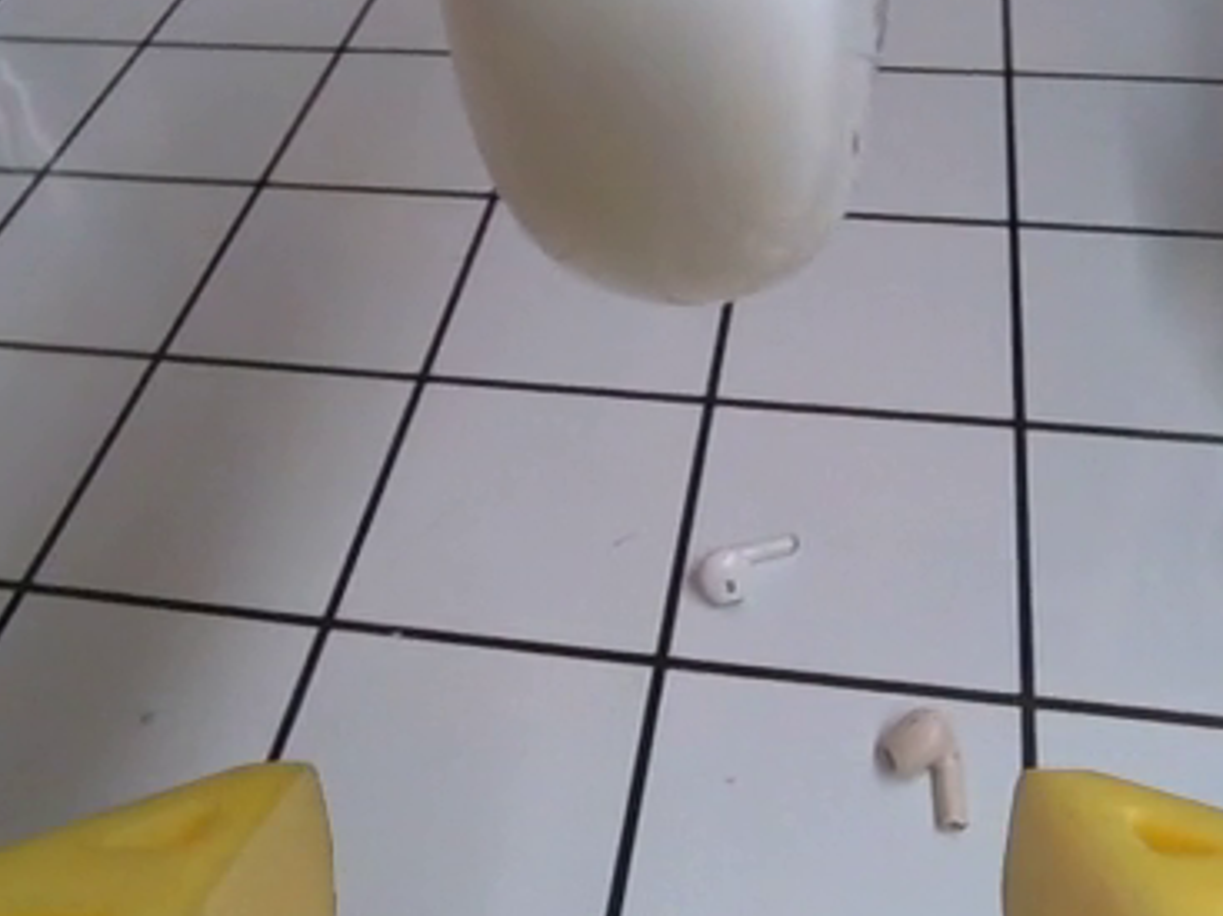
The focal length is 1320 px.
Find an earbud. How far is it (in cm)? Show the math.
Pixel: (914, 744)
Opposite edges: (904, 716), (959, 826)
Apparent size = sqrt((959 - 904)^2 + (826 - 716)^2) = 123 px
True size: about 3.0 cm
Depth = focal length * true size / apparent size = 1320 * 3.0 / 123 = 32.2 cm
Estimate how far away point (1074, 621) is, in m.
0.37
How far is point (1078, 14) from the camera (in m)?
0.59
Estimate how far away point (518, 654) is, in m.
0.38
